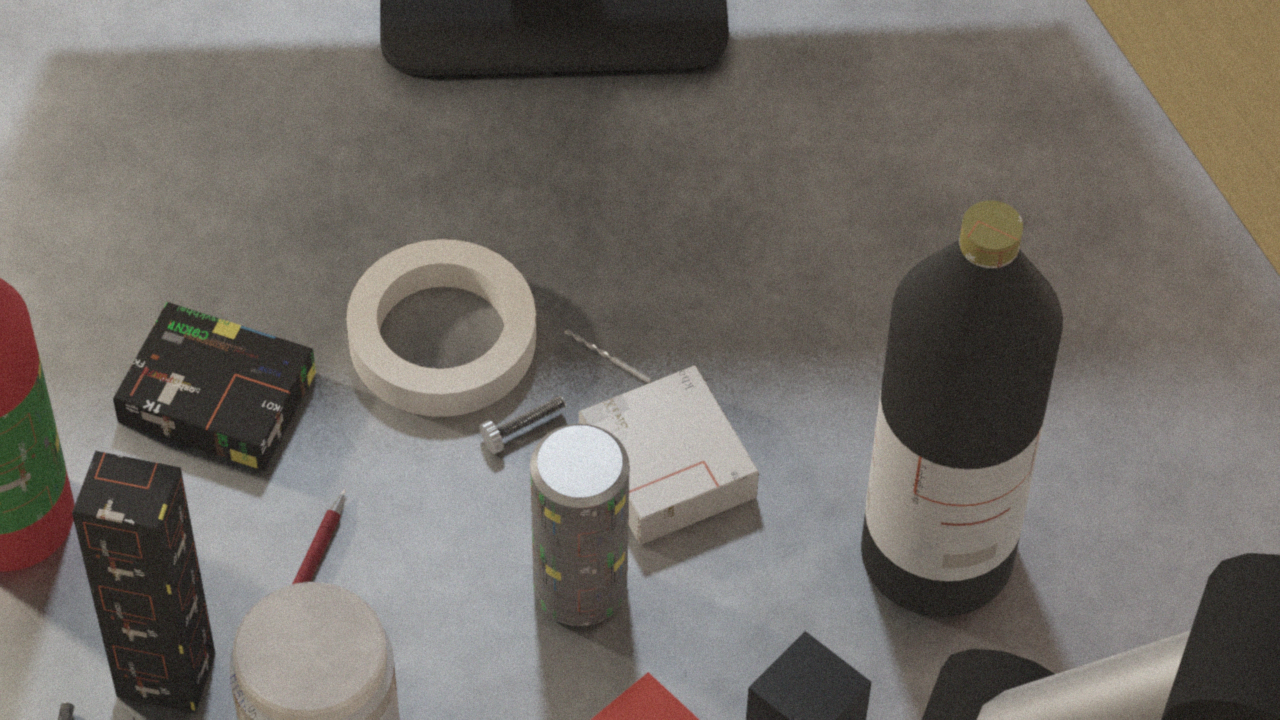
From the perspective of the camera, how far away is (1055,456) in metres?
1.940

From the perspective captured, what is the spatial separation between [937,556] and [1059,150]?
13.88 inches

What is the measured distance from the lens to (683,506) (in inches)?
74.39

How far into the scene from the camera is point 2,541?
6.105ft

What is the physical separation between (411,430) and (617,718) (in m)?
0.246

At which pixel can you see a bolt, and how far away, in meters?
[517,424], 1.933 meters

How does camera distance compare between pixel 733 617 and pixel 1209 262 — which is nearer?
pixel 733 617

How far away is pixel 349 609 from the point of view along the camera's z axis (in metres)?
1.725

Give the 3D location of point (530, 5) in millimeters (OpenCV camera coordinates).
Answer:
(-69, -225, 2114)

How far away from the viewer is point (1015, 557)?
189.2cm

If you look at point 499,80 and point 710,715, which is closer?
point 710,715

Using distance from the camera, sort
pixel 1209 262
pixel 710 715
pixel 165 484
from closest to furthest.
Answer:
pixel 165 484 < pixel 710 715 < pixel 1209 262

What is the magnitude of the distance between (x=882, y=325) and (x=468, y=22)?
1.108ft

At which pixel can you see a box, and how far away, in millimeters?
[215,385], 1929 millimeters

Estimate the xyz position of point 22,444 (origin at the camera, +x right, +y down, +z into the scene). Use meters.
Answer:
(-0.333, 0.046, 1.798)

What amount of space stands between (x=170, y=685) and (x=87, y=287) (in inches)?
11.66

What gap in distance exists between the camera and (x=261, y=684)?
1.699m

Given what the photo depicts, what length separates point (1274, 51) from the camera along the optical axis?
3310 mm

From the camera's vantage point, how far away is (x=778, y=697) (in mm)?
1795
